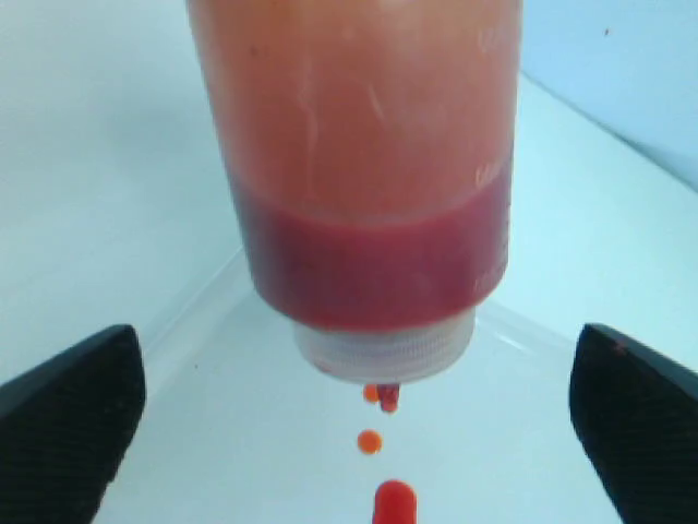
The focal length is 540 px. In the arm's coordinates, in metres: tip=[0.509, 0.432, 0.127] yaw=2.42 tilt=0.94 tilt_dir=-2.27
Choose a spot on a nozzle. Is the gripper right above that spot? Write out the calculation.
Nozzle: at (382, 396)
Going straight down, the gripper lands at: (356, 493)
Gap right in the picture ≈ 0.013 m
Gap up in the picture ≈ 0.042 m
Picture right, in the arm's axes = (cos(yaw), sin(yaw)) = (cos(2.42), sin(2.42)) = (-0.751, 0.661)
Picture up, in the arm's axes = (-sin(yaw), cos(yaw)) = (-0.661, -0.751)
Move = gap right × picture right + gap up × picture up = 0.013 × (-0.751, 0.661) + 0.042 × (-0.661, -0.751) = (-0.038, -0.023) m
Goal = tip + move = (0.509, 0.432) + (-0.038, -0.023) = (0.471, 0.409) m
Distance to move = √((-0.038)² + (-0.023)²) = 0.044 m
Lined up (within 0.02 m)? 0.044 ≥ 0.02, so no
